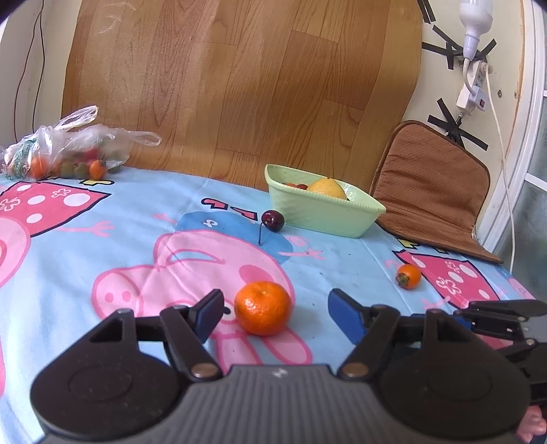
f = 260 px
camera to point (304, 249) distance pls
Around 27.9 centimeters.
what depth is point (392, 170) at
Around 49.1 centimeters.
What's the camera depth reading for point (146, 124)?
Around 42.5 centimeters.
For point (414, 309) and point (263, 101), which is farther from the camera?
Point (263, 101).
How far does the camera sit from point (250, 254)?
Around 24.5 centimeters.
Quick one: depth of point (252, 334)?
Around 15.8 centimeters.
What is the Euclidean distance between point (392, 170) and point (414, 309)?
Around 35.9 centimeters.
